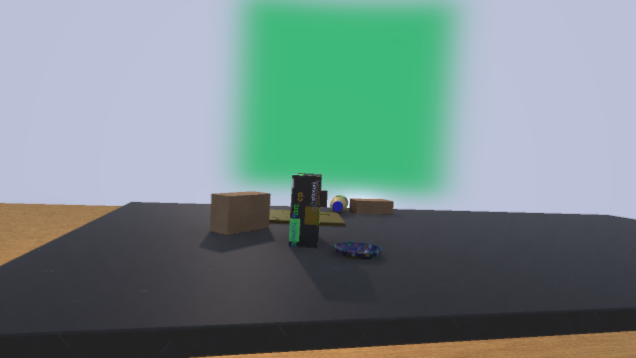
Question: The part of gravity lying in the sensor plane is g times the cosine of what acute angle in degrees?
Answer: 3

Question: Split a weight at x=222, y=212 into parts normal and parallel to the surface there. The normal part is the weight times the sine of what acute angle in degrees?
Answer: 0

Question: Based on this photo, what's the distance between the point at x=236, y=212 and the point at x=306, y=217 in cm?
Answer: 16

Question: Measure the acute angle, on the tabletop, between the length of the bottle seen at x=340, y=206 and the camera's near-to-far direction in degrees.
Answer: 8

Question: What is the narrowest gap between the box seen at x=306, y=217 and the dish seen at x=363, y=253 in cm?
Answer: 3

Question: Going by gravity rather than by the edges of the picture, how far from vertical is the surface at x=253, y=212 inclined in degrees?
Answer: 0

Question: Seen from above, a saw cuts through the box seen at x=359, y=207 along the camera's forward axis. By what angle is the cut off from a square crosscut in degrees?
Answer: 18

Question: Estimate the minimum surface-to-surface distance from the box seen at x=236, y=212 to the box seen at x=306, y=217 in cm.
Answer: 8

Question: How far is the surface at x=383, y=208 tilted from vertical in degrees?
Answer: 0

